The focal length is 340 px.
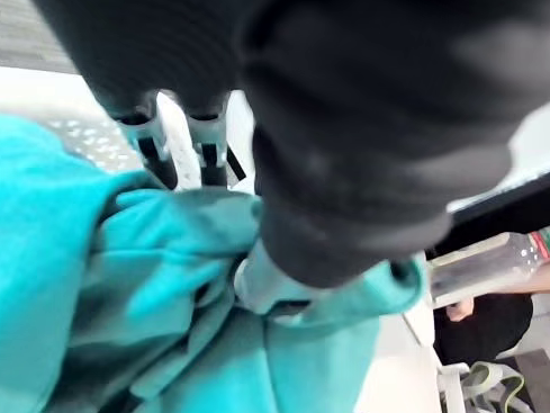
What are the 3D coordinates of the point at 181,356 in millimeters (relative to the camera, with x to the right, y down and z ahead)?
(-28, 45, 98)

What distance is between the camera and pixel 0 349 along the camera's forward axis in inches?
3.99

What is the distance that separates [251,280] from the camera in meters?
0.087

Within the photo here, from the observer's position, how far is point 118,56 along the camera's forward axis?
0.068 meters

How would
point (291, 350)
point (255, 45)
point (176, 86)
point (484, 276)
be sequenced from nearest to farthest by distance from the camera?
point (255, 45) < point (176, 86) < point (291, 350) < point (484, 276)

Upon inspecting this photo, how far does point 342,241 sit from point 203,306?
0.050 metres

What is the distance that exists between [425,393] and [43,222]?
0.656 meters

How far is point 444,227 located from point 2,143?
0.120 metres

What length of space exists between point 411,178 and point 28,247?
9.7 cm

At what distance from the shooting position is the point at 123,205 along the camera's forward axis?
0.105 m

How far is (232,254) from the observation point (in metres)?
0.103

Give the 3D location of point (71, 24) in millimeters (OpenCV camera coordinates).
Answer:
(-36, -32, 62)

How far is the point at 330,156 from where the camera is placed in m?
0.064

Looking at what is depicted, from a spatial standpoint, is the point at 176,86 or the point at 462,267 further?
the point at 462,267

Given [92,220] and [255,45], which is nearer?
[255,45]

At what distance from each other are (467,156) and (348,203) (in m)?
0.023

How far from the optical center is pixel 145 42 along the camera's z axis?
0.211 ft

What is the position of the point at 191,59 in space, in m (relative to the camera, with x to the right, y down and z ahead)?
(-0.016, -0.029, 0.068)

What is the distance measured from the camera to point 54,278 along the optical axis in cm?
8.8

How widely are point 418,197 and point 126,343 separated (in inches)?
3.42

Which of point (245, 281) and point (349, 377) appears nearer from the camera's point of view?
point (245, 281)

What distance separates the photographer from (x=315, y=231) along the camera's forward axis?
7.7 cm

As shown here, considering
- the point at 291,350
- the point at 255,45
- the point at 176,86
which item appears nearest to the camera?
the point at 255,45
